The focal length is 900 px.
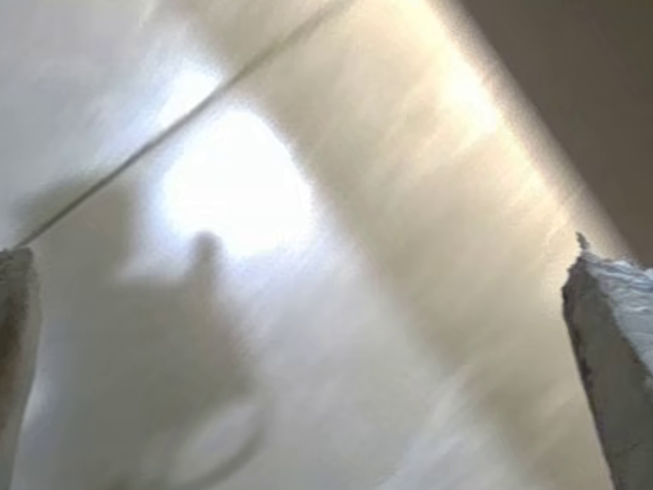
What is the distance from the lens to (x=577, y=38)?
1.206 feet

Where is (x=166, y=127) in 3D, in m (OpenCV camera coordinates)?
(-0.105, -0.075, 0.578)

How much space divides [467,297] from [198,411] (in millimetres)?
197

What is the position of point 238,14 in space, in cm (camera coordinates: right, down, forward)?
(-5.8, -14.6, 58.3)

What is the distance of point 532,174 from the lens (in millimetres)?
622

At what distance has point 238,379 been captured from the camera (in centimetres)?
59.2

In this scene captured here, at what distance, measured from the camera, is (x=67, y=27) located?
566 millimetres

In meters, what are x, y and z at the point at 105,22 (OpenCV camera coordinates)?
(-0.142, -0.140, 0.570)

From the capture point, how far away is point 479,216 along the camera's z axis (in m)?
0.614

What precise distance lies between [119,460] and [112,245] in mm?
144

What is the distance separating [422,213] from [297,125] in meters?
0.101

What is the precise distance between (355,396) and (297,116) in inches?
7.49

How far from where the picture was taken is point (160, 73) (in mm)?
576

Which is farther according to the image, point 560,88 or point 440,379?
point 440,379

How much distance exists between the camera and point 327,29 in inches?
23.34

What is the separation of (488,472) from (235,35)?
34.1 centimetres

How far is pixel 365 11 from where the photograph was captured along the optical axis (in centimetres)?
59.6

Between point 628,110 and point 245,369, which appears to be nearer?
point 628,110

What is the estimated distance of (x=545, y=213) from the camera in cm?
62.2

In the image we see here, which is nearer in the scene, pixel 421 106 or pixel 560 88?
pixel 560 88
